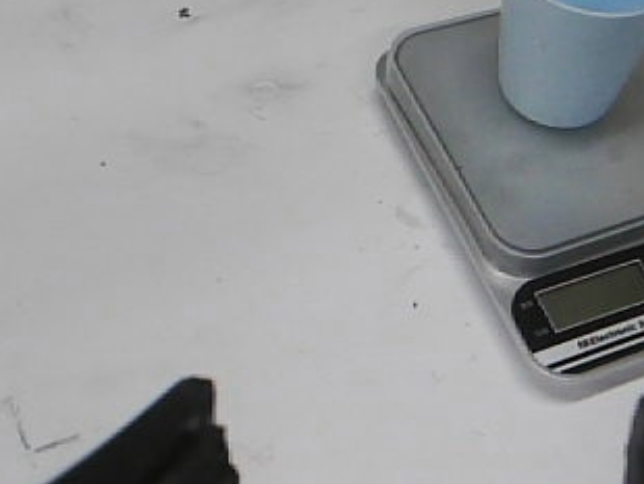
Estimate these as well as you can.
<question>depth from camera for the spot at (208, 250)
I need it in mm. Leave out the unit.</question>
<answer>472</answer>
<question>How far does the spot at (455, 150) lie from the point of view of this shot, in mm? Leave out the unit.</question>
<answer>461</answer>
<question>how far past the spot at (501, 225) is the spot at (370, 79), depth-wise
I need it in mm. Leave out the unit.</question>
<answer>95</answer>
<question>Checking: how far is the spot at (514, 194) from the spot at (370, 79), in mm? Leave out the unit.</question>
<answer>122</answer>
<question>From this vantage point, how far off is the spot at (514, 194), in mm? Leave out the unit.</question>
<answer>448</answer>
<question>Need depth of the spot at (636, 98) from the camera. I need it in mm. Leave out the unit.</question>
<answer>482</answer>
<question>camera to the spot at (11, 150) distance pls
I need it in mm. Leave out the unit.</question>
<answer>502</answer>
<question>Quick check: how far is the spot at (636, 98) from the spot at (501, 225), in mm? Leave out the unit.</question>
<answer>106</answer>
